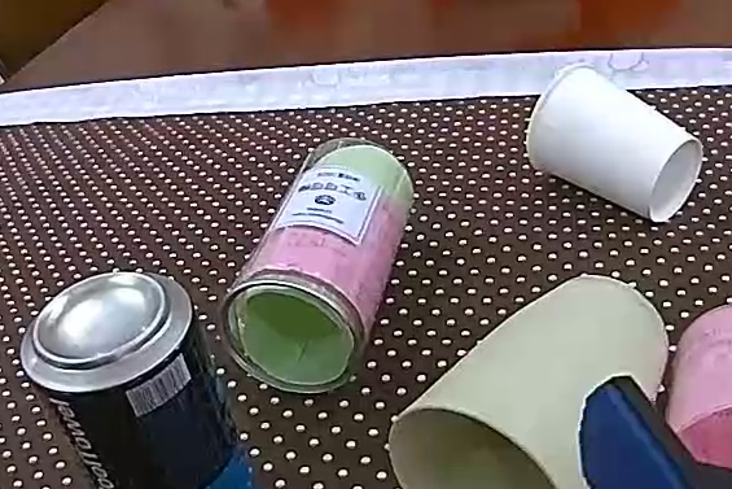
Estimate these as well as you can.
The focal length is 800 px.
If I tell you to grab whichever is farther left in the image, which do you take, the cream cup near [534, 419] or the pink-and-green jar? the pink-and-green jar
After img = np.fliplr(img), which side of the pink-and-green jar is the cream cup near [534, 419] on, right or left? left
If the robot must leave behind whichever item appears nearer the top of the photo, which of the white paper cup near [614, 143] or the pink-and-green jar does it take? the pink-and-green jar
Suppose a sound pulse were emitted from the camera. Which would it hit sooner, the white paper cup near [614, 143] or the cream cup near [534, 419]? the cream cup
If the photo were read like a map with north at the top, which of the cream cup near [534, 419] or the white paper cup near [614, 143] would be further north? the white paper cup
Sweeping a ruler's edge bottom-to-top across the picture, which object does it meet first, the cream cup near [534, 419] or the pink-and-green jar? the cream cup
